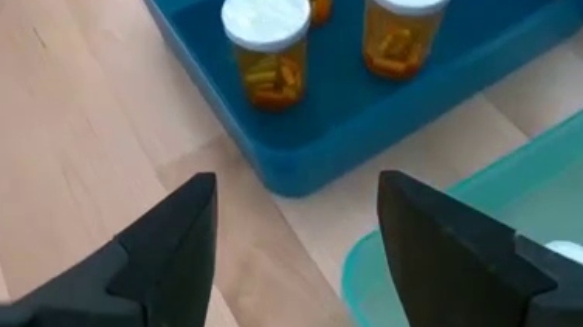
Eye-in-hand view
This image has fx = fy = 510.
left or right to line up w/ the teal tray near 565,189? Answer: right
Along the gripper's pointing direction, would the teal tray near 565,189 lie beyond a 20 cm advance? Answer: no
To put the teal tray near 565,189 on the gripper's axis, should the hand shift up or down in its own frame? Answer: down
